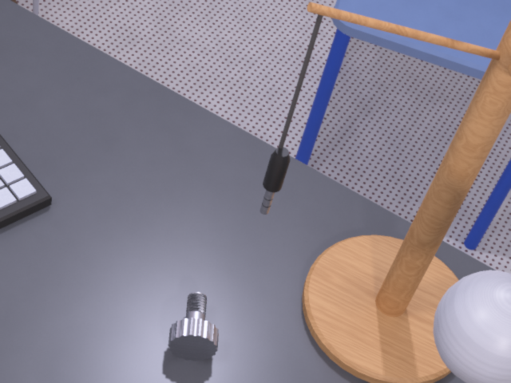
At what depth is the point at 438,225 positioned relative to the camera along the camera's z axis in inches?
30.70

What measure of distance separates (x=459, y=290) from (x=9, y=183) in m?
0.446

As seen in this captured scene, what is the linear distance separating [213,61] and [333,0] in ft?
1.290

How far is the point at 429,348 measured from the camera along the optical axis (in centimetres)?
86.2

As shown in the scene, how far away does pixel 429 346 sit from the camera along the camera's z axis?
0.863m

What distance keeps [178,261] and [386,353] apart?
0.189 metres

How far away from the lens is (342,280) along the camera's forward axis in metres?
0.890

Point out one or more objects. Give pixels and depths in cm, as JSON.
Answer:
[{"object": "bolt", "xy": [194, 332], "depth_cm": 80.4}]

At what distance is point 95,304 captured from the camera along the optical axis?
0.847 metres

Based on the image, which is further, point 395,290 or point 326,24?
point 326,24

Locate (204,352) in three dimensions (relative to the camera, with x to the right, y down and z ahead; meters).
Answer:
(-0.040, 0.125, 0.820)

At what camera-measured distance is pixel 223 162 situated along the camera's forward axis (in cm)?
96.8

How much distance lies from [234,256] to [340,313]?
10.5cm

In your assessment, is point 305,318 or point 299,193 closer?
point 305,318

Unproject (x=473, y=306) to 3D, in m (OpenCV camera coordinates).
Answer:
(0.118, 0.062, 0.570)

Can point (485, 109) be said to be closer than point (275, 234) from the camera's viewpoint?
Yes

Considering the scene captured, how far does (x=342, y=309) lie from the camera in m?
0.871

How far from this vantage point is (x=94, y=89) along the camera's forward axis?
996mm
